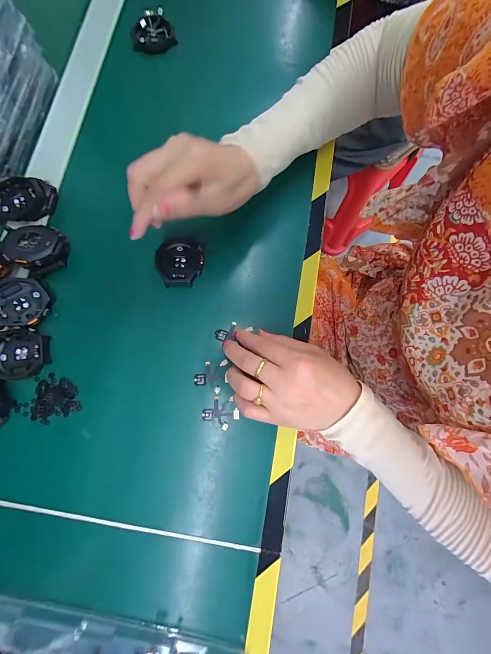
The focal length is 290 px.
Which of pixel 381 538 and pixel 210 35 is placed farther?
pixel 381 538

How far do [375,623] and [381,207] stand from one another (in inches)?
49.62

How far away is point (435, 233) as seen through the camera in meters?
0.225

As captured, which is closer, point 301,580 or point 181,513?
point 181,513

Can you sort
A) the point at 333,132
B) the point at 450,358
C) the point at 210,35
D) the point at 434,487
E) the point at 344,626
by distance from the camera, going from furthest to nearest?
1. the point at 344,626
2. the point at 210,35
3. the point at 333,132
4. the point at 434,487
5. the point at 450,358

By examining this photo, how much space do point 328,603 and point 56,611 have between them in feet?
3.351

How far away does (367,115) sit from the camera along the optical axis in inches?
12.70

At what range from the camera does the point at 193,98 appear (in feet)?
2.208

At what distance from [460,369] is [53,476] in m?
0.356

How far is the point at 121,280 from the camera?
0.319 meters

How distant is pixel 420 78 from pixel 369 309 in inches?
10.06

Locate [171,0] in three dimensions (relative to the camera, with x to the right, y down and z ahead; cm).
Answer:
(-11.3, -50.0, 43.9)

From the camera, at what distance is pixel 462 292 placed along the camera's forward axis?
0.223 metres

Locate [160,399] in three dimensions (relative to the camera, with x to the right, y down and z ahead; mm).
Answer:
(-82, 71, 278)

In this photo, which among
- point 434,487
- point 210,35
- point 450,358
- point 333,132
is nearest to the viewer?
point 450,358

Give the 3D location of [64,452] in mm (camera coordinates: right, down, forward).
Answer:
(-168, 117, 266)

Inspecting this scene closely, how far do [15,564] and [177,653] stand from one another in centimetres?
16.2

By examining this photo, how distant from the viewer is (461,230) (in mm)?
209

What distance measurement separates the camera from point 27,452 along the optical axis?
10.44 inches

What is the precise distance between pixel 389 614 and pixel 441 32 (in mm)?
1366

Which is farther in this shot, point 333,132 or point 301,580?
point 301,580

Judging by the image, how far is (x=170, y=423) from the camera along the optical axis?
0.901 feet

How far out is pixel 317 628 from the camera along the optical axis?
2.964ft
